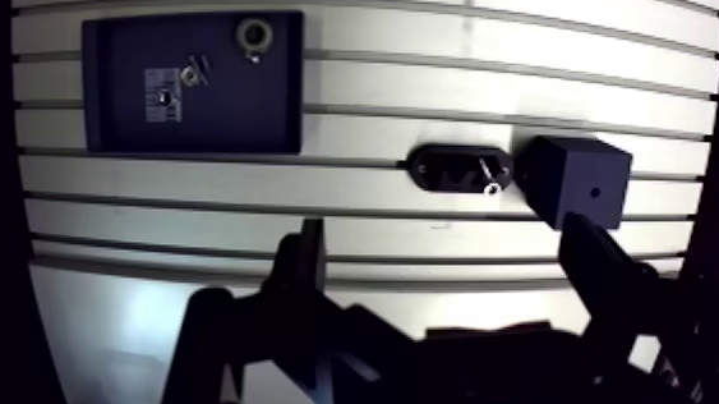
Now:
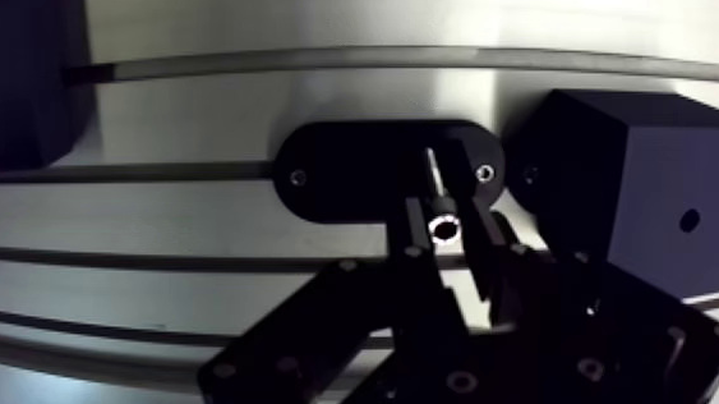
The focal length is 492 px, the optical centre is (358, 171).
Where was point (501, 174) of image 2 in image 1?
[512, 173]
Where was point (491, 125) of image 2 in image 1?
[508, 150]
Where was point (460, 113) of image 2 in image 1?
[495, 143]
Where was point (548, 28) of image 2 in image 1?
[536, 107]
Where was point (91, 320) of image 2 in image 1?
hidden
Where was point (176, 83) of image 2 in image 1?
[365, 119]
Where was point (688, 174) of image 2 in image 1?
[593, 172]
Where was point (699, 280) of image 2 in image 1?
[601, 220]
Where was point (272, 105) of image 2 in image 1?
[411, 134]
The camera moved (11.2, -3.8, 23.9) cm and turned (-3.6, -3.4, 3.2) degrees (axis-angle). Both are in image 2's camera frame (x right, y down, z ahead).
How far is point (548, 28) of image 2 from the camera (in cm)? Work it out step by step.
Match in image 1: (536, 107)
Lens distortion: too large to triangulate
Estimated depth: about 20.2 cm
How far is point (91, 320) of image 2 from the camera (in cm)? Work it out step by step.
Match in image 1: hidden, so can't triangulate
Estimated depth: about 25.1 cm
